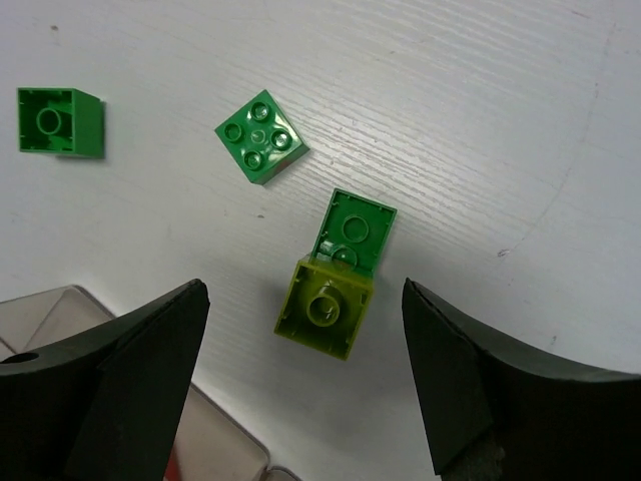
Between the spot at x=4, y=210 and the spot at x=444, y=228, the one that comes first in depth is the spot at x=444, y=228.
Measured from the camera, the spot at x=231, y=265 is 21 cm away.
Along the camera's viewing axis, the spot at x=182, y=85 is 20 cm out.
